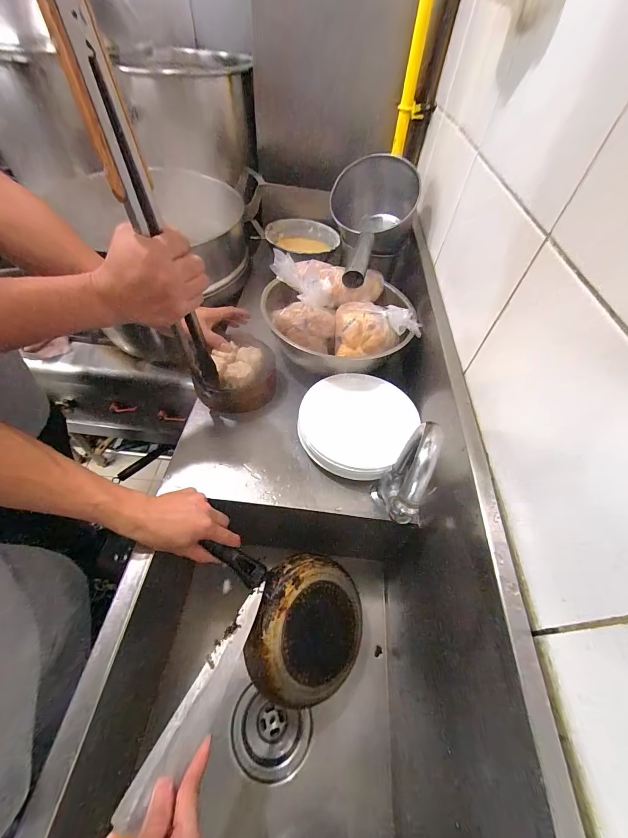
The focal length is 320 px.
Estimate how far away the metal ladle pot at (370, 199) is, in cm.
66.6
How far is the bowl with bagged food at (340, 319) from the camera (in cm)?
59.3
